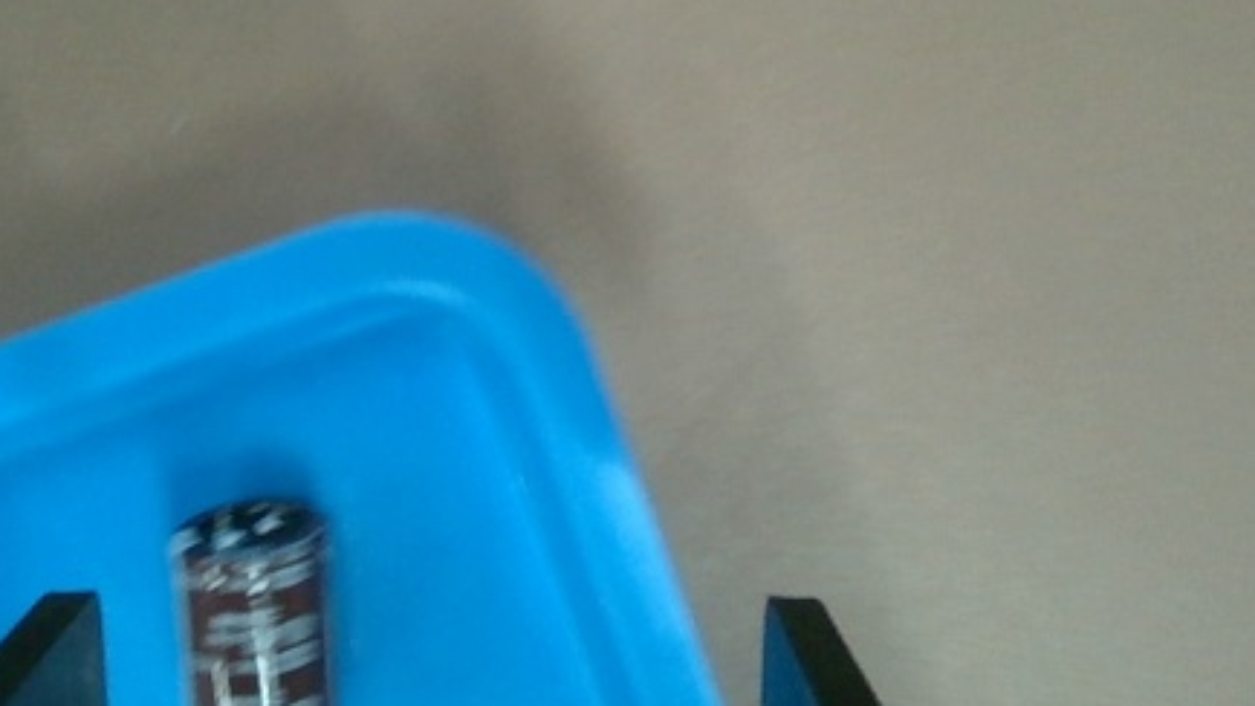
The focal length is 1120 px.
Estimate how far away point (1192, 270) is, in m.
0.221
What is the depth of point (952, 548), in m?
0.230
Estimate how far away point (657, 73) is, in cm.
21.7
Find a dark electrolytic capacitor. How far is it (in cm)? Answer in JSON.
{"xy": [255, 675], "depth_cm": 20.5}
